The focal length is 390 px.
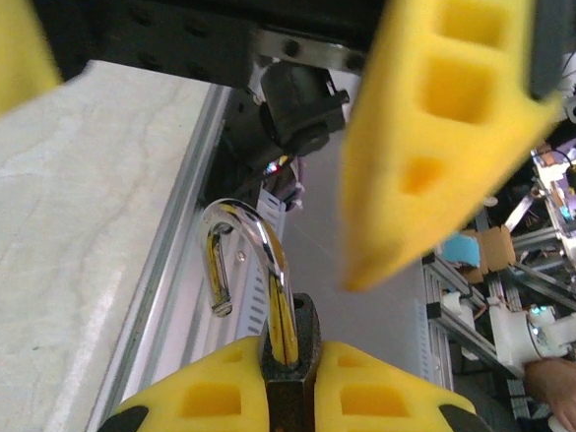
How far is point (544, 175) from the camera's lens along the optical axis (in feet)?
10.939

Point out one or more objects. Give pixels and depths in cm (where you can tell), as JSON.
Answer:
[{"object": "padlock", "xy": [290, 403], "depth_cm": 6.9}, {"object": "silver shackle", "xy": [243, 238]}]

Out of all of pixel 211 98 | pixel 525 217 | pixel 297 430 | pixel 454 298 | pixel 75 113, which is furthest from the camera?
pixel 525 217

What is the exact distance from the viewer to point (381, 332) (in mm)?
564

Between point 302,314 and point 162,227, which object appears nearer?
point 302,314

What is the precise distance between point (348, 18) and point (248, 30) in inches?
1.08

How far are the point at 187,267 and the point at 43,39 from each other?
10.79 inches

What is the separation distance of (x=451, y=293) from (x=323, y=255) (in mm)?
421

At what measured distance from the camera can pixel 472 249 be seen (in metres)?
2.943

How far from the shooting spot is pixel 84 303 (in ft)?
0.916

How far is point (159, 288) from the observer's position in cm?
32.3

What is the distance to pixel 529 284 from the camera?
305.8 centimetres

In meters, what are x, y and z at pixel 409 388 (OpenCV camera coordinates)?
(0.022, 0.031, 0.069)

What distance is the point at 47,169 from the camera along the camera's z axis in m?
0.292

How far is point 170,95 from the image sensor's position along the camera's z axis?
412 mm

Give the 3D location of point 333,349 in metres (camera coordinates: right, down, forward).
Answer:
(0.010, 0.029, 0.084)

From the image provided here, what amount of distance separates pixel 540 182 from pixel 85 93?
3.865 m

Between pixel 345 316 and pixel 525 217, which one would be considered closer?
pixel 345 316
